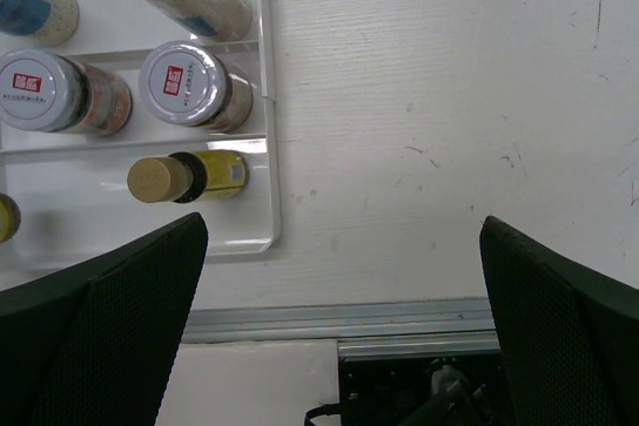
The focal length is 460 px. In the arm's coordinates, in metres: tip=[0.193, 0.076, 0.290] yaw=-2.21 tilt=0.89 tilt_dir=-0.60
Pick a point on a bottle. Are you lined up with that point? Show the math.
Bottle: pixel (210, 174)
Going straight down, the gripper lands at: (368, 191)
Error right in the picture: about -0.114 m
Error up in the picture: about 0.015 m
Picture right, in the arm's axes = (cos(yaw), sin(yaw)) = (cos(-2.21), sin(-2.21)) = (-0.597, -0.803)
Picture up, in the arm's axes = (-sin(yaw), cos(yaw)) = (0.803, -0.597)
Move = error right * picture right + error up * picture up = -0.114 * (-0.597, -0.803) + 0.015 * (0.803, -0.597) = (0.080, 0.083) m
New position = tip + move = (0.193, 0.076) + (0.080, 0.083) = (0.273, 0.159) m
Length of the move = sqrt(0.080^2 + 0.083^2) = 0.115 m
Lined up (within 0.02 m)? 0.115 >= 0.02, so no
